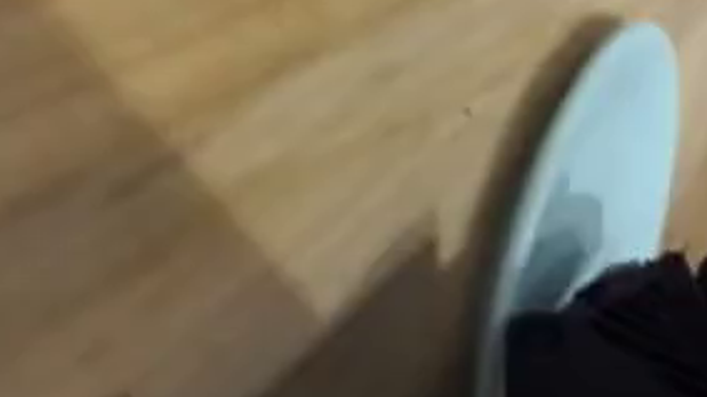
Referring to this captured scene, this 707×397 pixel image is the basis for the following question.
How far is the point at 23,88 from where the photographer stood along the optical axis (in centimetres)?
7.3

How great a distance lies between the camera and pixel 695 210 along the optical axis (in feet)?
1.178

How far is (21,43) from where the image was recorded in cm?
7.2

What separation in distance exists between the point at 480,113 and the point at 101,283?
0.078 metres

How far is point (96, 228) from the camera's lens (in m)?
0.083

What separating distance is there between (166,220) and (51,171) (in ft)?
0.050

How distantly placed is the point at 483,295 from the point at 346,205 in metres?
0.060

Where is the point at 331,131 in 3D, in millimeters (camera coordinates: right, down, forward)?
(-2, -8, 110)

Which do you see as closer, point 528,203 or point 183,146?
point 183,146

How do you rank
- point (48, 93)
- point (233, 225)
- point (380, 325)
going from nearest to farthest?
1. point (48, 93)
2. point (233, 225)
3. point (380, 325)

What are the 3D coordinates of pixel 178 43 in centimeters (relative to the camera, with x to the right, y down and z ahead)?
(-1.5, -1.4, 8.5)

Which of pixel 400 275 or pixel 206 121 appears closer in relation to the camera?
pixel 206 121

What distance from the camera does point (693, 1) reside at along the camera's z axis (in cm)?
25.8

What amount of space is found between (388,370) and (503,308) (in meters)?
0.025

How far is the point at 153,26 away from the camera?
0.082 m

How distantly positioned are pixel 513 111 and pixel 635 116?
6.2 centimetres

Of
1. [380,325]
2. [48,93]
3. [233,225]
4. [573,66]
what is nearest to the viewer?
[48,93]

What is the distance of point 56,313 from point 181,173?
17 mm

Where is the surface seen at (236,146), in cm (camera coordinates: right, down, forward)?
(-1.2, -0.5, 9.6)

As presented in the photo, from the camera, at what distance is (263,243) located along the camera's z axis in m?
0.104

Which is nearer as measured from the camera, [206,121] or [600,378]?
[206,121]

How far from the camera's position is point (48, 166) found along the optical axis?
0.252 feet

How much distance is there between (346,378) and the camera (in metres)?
0.130
